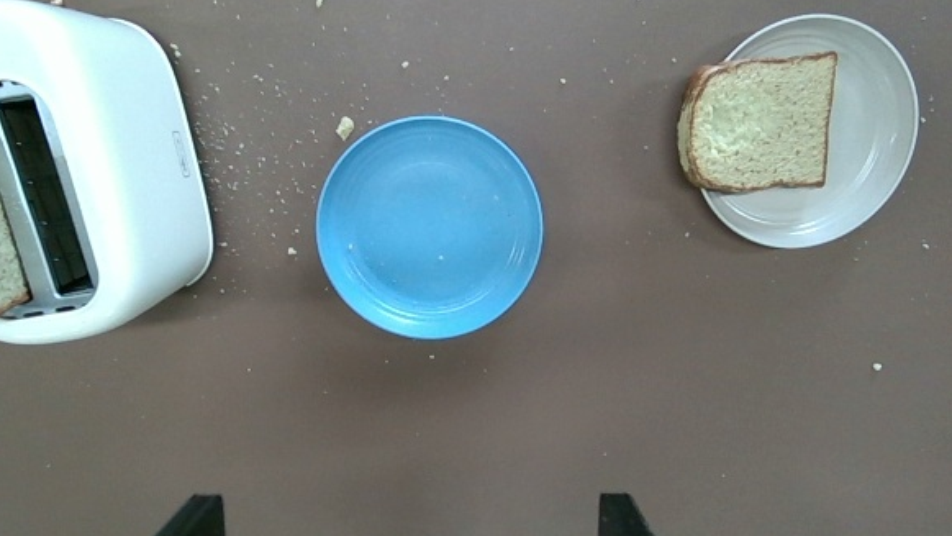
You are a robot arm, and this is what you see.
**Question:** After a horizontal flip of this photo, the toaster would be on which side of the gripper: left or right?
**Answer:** right

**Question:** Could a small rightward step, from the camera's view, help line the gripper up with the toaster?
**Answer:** no

